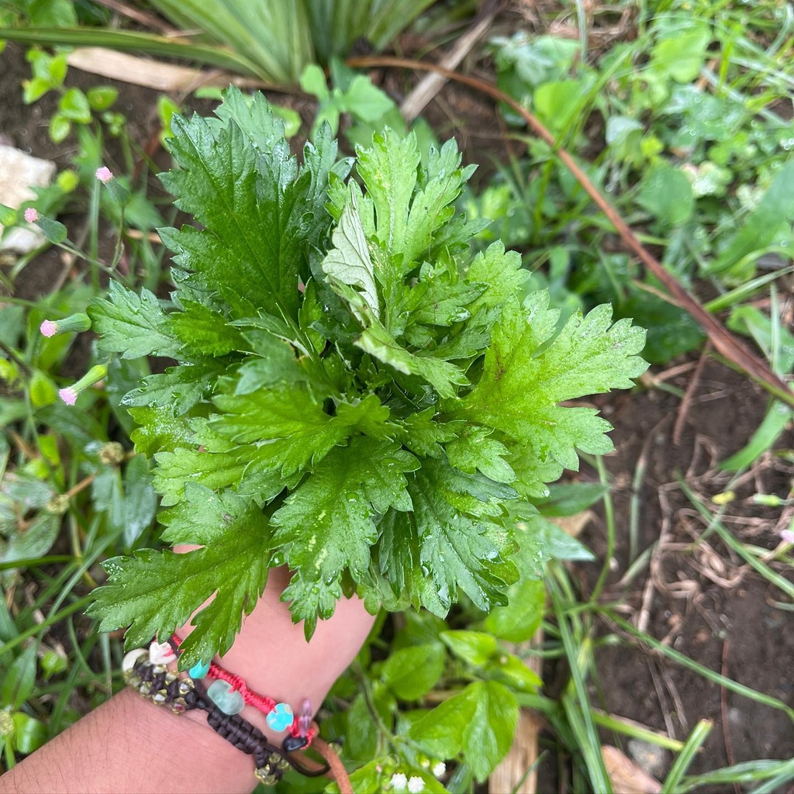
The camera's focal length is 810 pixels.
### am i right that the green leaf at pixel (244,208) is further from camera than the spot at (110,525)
No.

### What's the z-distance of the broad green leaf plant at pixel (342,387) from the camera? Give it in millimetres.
Roughly 223 mm.

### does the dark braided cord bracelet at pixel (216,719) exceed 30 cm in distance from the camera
No.

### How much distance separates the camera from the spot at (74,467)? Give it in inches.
Roughly 12 in from the viewpoint.

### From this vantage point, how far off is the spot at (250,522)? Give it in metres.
I'd estimate 0.22 m.

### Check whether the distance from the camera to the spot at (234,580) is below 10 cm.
No.

